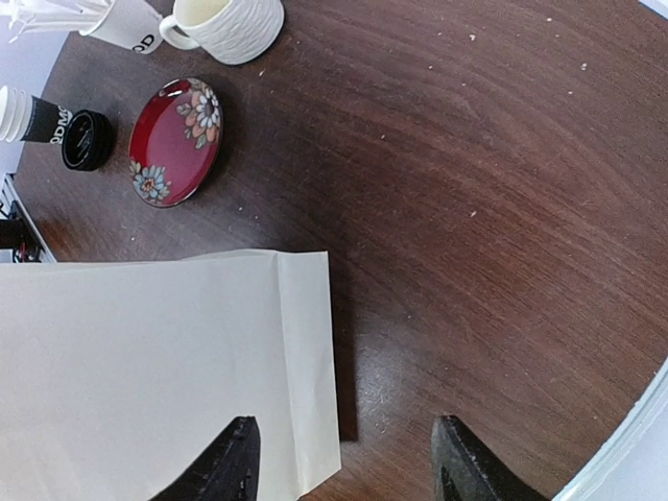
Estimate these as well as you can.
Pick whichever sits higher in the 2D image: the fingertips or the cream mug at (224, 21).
the cream mug at (224, 21)
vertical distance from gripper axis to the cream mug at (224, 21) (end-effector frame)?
up 6.9 inches
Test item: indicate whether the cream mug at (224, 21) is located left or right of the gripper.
left
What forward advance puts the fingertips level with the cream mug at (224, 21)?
11.1 inches
